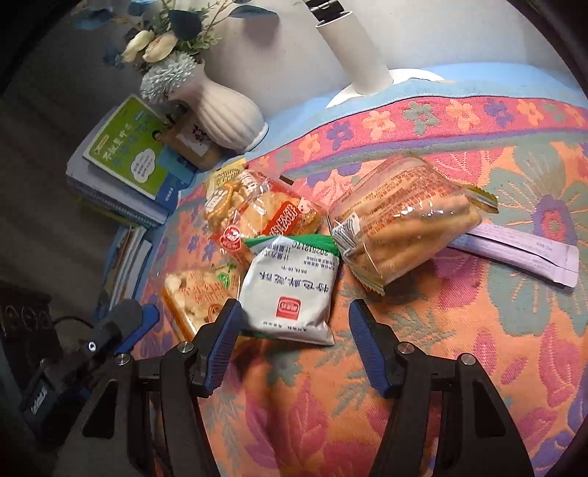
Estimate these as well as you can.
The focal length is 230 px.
Operator: Please tell me the depth of the surface at (407, 364) as seen from the camera. Reply in plain English.
Robot: Estimated at 64 millimetres.
Operator: Judge whether the surface at (150, 184) lies more than 200 millimetres away from the camera. (yes/no)
Robot: yes
Operator: How far is the surface at (291, 366) from where the picture was taken? Reply in plain English.
Robot: That's 137 millimetres.
